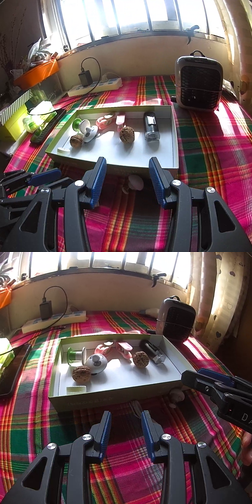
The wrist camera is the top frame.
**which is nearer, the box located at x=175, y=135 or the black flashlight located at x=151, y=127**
The box is closest.

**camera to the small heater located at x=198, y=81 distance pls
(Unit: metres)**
Around 0.207 metres.

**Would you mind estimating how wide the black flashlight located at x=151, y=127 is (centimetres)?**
Somewhere near 2.5 centimetres.

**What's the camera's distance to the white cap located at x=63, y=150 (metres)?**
0.199 metres, roughly.

